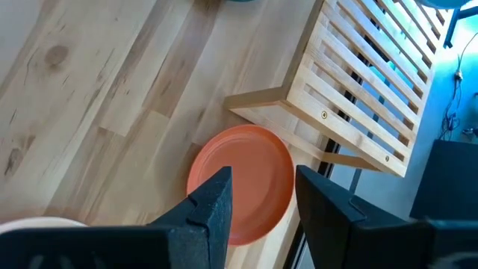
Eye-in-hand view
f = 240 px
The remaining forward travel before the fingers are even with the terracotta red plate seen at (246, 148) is 11.0 in.
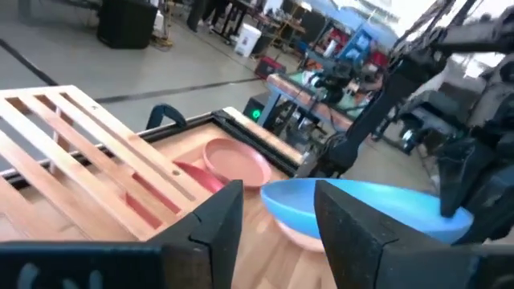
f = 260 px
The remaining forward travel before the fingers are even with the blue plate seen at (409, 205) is 6.6 in.
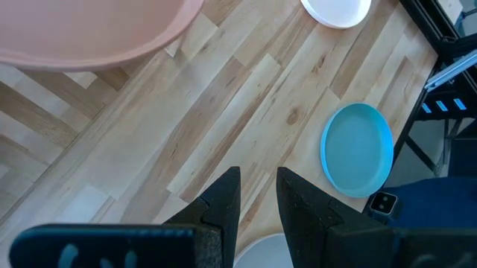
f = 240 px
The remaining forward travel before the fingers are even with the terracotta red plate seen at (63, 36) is 2.1 in.
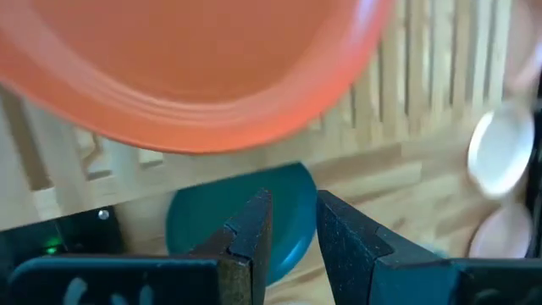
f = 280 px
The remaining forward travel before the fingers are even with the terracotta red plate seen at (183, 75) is 2.1 in.
